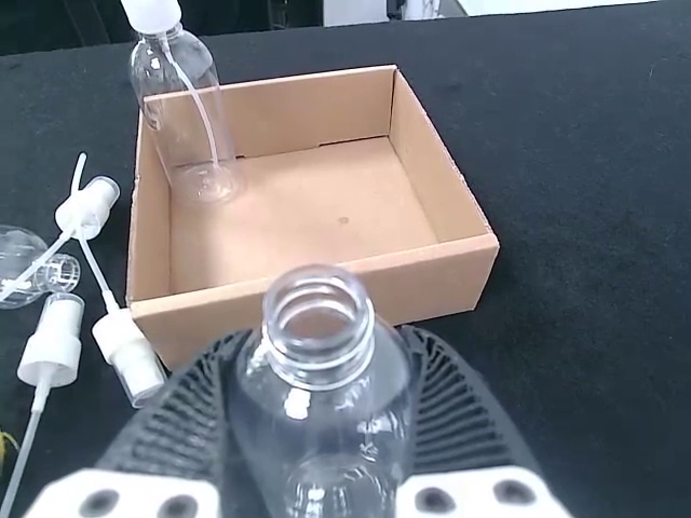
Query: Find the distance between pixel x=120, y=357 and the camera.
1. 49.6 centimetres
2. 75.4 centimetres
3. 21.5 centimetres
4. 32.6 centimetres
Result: 3
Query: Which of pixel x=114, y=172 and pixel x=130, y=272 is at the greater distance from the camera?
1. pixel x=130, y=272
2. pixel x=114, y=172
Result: 2
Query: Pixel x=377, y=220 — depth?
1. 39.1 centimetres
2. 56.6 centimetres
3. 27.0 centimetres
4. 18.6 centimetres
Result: 3
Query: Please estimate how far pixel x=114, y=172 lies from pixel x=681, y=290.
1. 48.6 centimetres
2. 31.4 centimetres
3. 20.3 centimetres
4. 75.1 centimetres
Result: 2
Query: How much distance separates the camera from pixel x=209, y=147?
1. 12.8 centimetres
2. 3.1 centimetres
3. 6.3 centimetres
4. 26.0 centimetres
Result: 4
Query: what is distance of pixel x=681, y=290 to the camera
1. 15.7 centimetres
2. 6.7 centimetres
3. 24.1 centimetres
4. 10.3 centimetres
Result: 3
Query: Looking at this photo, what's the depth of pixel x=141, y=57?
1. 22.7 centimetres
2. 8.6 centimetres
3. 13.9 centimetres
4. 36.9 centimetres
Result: 1
